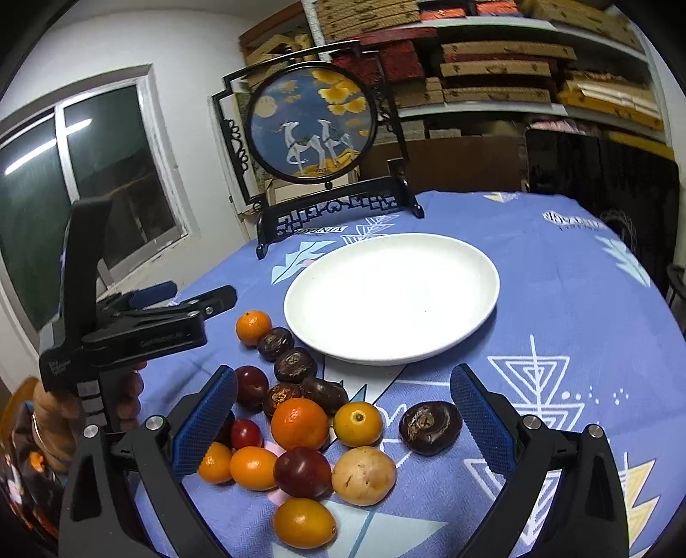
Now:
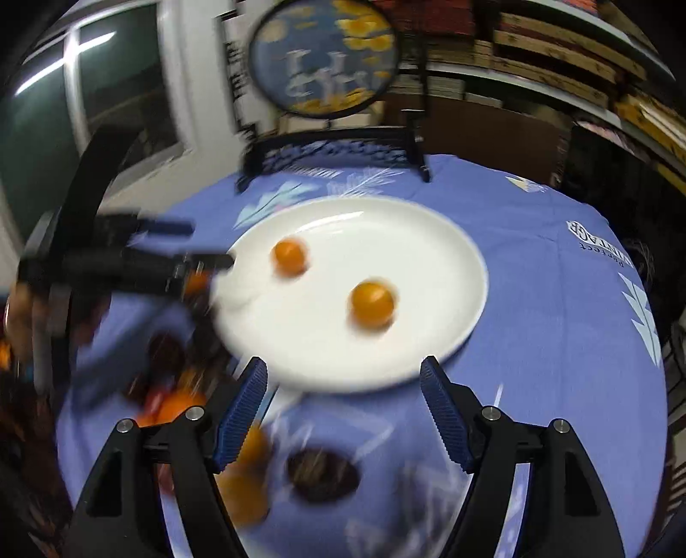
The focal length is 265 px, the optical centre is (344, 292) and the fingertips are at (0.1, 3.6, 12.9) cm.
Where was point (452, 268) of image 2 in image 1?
[466, 269]
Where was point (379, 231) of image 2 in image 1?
[399, 260]
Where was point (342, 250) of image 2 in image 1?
[375, 280]
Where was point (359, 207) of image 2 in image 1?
[379, 244]
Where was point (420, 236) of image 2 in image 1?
[433, 255]
